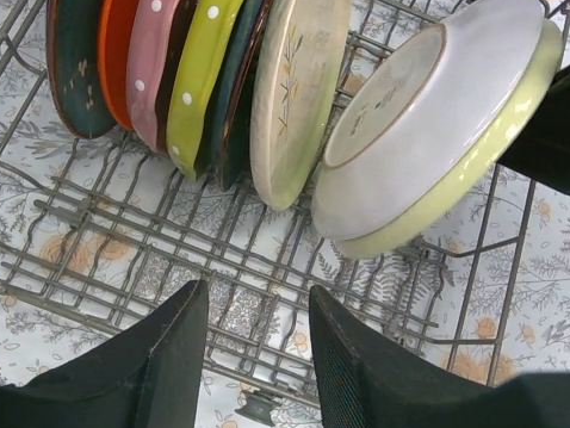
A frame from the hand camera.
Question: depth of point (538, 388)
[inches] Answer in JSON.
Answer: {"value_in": 1.3}

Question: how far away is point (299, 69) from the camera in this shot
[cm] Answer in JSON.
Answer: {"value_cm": 33.6}

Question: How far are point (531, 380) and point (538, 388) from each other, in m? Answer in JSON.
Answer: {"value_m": 0.001}

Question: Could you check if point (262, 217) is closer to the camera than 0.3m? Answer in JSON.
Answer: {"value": false}

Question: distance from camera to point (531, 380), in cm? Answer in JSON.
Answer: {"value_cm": 3.4}

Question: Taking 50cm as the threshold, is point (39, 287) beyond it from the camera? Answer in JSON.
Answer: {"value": false}

